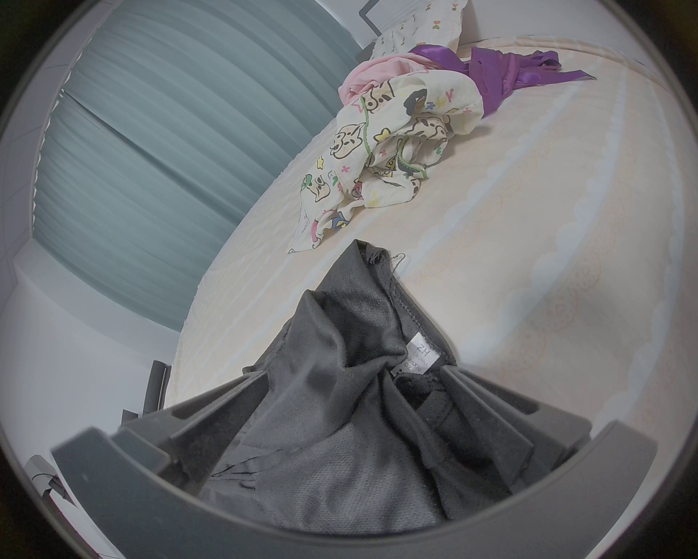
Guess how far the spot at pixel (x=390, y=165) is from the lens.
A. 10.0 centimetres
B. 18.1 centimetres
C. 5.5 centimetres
B
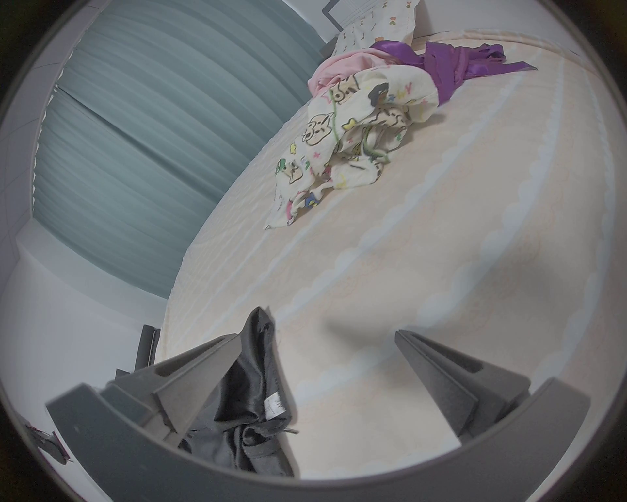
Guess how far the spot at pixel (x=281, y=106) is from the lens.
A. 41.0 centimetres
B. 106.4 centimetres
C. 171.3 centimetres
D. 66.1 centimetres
B
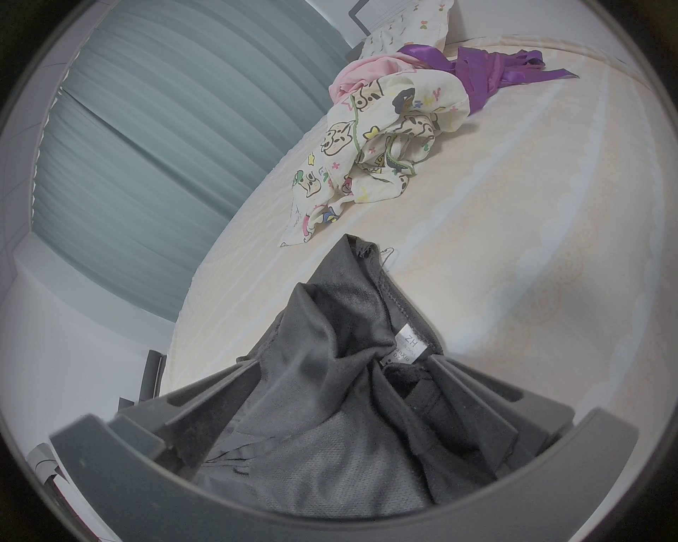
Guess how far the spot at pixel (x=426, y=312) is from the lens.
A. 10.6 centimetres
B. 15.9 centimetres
A
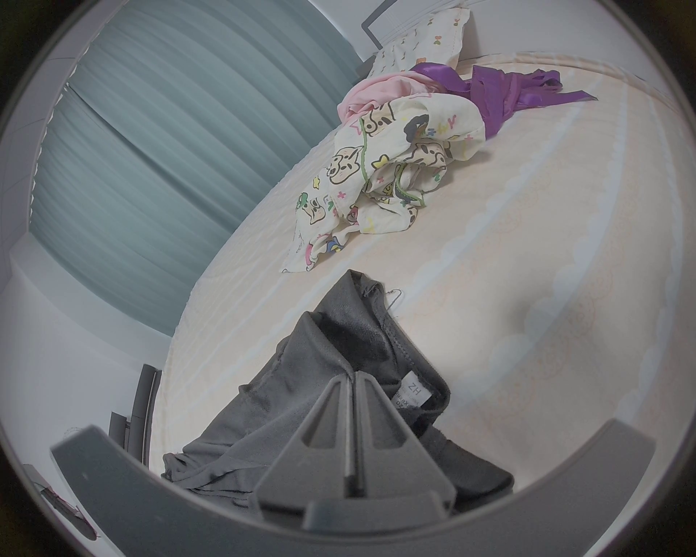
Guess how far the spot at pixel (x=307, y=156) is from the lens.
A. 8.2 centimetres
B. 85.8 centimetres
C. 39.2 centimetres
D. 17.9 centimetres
B
